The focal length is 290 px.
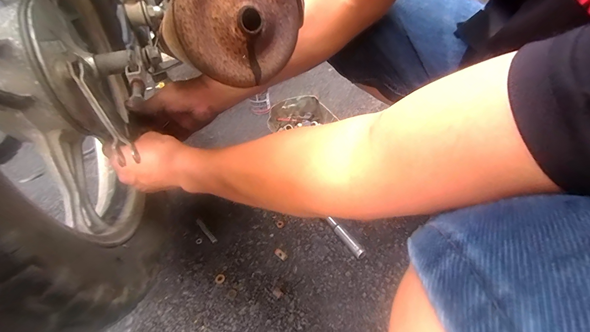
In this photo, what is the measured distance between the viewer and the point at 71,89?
0.30m

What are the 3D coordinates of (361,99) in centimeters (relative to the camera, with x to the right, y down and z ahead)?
(20.7, -20.7, 90.7)

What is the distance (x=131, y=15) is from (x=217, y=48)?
0.638 feet

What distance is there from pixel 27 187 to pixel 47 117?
1.837ft

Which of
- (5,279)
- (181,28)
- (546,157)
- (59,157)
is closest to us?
(546,157)

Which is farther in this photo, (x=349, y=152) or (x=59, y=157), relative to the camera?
(x=59, y=157)

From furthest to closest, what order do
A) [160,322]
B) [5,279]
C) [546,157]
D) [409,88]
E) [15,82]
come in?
[160,322] → [409,88] → [15,82] → [5,279] → [546,157]

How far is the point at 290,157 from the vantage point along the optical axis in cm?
22.2

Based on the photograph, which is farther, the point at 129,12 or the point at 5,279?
the point at 129,12

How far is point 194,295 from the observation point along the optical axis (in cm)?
47.9

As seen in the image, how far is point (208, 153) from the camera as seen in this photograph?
30.9 centimetres

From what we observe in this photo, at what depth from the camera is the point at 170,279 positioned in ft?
1.66

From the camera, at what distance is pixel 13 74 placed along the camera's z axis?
0.27 meters

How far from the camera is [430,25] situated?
385mm

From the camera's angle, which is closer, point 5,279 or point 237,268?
point 5,279

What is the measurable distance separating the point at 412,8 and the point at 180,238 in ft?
1.78

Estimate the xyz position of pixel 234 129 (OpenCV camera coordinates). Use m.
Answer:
(-0.172, -0.103, 0.831)

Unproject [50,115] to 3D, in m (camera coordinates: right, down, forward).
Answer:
(-0.250, -0.051, 0.299)

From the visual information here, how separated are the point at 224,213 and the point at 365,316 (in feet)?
1.06

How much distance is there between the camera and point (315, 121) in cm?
81.3

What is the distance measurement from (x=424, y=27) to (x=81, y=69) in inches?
15.95

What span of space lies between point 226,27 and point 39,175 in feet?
2.62

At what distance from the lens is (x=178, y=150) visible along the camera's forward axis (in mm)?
342
